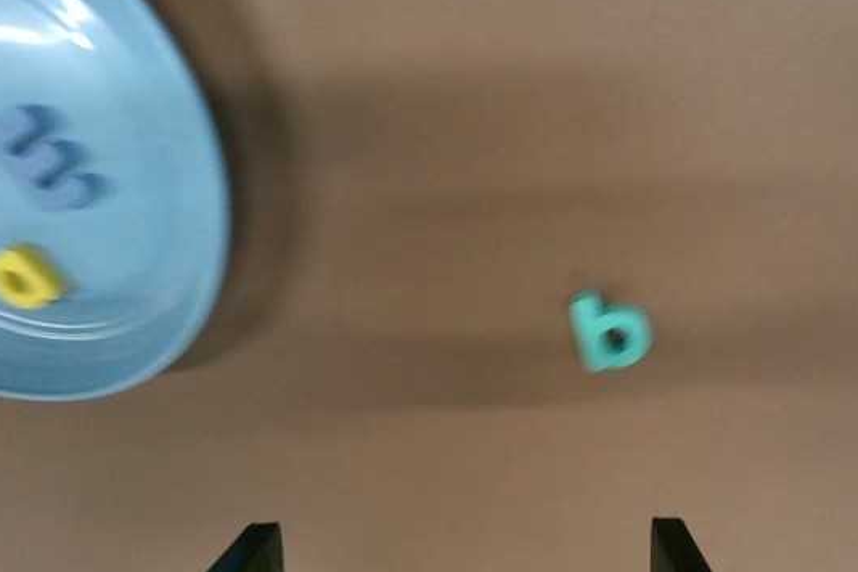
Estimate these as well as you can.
can u tell if the blue plate at (134, 304) is left or right of gripper
left

From the tips of the fingers, how far forward along the approach axis is the blue plate at (134, 304)? A rough figure will do. Say it as you would aloud.
ninety-one millimetres

